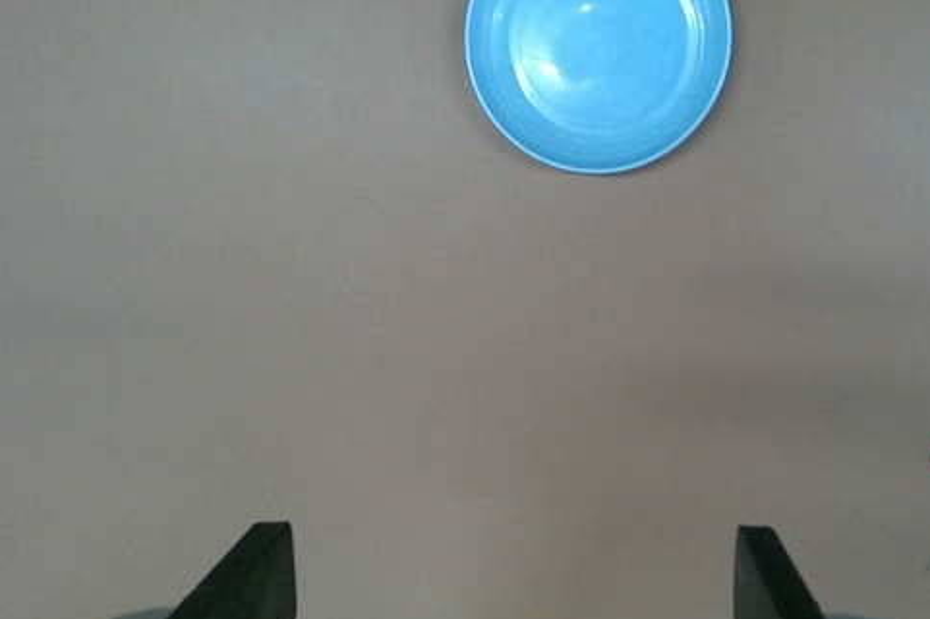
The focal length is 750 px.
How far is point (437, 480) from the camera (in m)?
0.646
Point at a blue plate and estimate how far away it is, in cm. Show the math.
Location: (600, 14)
Opposite edges: (466, 36), (731, 36)
Size in the image = 731 - 466 = 265 px
Real size ≈ 19.9 cm
Distance = focal length * real size / size in the image = 750 * 19.9 / 265 = 56.3 cm
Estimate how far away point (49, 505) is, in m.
0.665
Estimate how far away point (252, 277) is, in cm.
62.4
